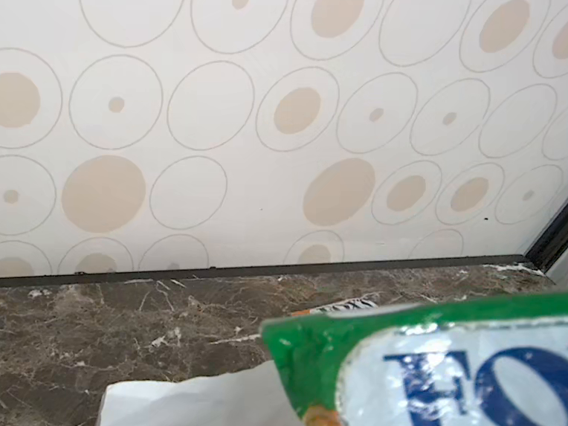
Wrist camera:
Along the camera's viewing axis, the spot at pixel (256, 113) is 24.1 in out.
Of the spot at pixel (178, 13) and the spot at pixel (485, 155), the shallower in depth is the spot at pixel (178, 13).
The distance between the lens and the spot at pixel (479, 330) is 4.4 in.
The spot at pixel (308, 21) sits 22.6 in from the camera.
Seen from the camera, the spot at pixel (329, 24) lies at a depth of 23.2 in.
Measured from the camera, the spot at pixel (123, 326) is 21.8 in away.
